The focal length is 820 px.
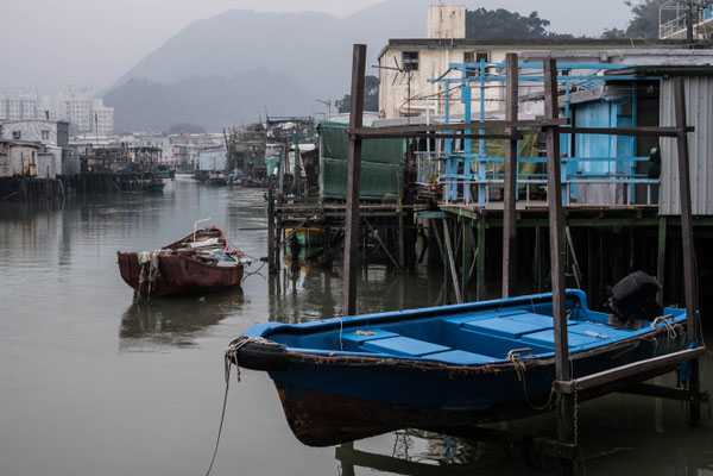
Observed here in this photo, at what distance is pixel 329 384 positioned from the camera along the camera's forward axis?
7.54 m

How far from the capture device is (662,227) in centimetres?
1321

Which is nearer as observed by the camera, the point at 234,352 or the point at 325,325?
the point at 234,352

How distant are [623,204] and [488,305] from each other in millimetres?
5518

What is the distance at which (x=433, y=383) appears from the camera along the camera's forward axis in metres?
7.77

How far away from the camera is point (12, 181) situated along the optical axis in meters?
55.2

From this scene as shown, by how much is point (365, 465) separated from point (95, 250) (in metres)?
21.2

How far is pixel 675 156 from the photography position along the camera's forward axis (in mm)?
13266

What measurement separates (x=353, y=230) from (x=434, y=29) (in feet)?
108

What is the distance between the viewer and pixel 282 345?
7.18 m

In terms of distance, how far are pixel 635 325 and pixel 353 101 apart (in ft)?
14.2

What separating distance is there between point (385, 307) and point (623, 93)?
22.0ft

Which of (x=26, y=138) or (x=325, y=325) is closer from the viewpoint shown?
(x=325, y=325)

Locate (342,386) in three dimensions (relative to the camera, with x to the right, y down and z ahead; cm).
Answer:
(-13, 137, 757)

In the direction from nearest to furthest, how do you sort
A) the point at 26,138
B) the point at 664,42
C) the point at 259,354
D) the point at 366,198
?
1. the point at 259,354
2. the point at 366,198
3. the point at 664,42
4. the point at 26,138

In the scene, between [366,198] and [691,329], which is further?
[366,198]

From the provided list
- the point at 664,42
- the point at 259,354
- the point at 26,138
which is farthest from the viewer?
the point at 26,138

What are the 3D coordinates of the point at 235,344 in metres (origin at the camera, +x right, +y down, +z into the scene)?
(-1.07, 0.94, 7.23)

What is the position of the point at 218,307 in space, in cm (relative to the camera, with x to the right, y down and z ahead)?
(-303, 152, 1788)

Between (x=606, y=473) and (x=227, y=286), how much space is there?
12.5 m

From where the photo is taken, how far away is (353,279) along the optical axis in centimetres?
1001

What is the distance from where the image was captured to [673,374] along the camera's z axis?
12.0 metres

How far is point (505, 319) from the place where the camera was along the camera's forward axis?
988 cm
